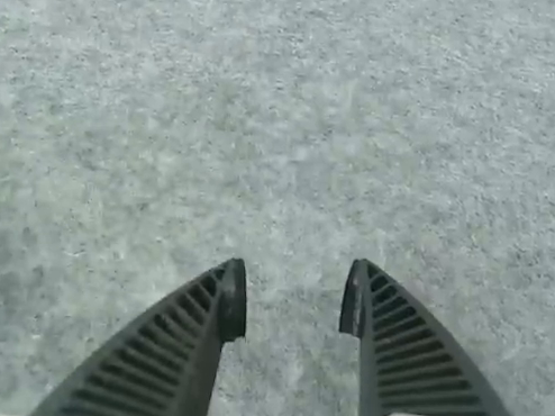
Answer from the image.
Guess how far pixel (471,307) is from the lens. Report lengths in inches. Roughly is fine. Number only.

8

Pixel (396,403) vs pixel (157,231), which is nearer the lens?

pixel (396,403)

Depth check: which is nearer the camera, pixel (317,11) or pixel (157,285)?

pixel (157,285)

